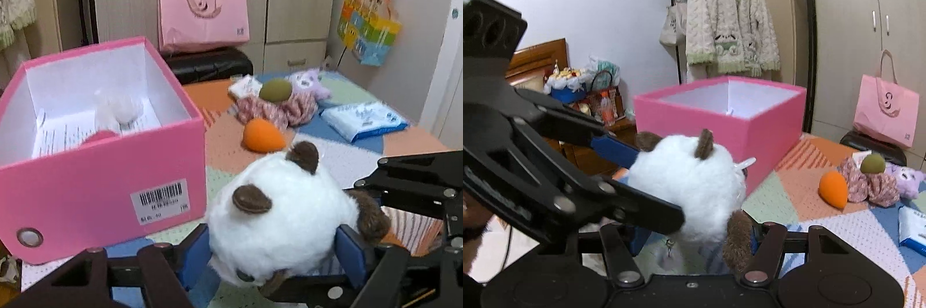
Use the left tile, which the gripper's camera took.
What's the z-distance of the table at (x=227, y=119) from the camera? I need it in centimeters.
It's about 44.9 centimeters away.
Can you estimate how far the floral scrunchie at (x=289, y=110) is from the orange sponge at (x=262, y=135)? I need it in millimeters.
Around 75 millimeters, point to point.
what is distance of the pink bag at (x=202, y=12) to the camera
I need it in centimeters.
96.9 centimeters, roughly.
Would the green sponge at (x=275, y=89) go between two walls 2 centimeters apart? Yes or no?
No
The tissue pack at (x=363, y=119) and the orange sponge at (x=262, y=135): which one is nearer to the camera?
The orange sponge is in front.
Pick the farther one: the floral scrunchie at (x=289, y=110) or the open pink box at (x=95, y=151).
Probably the floral scrunchie.
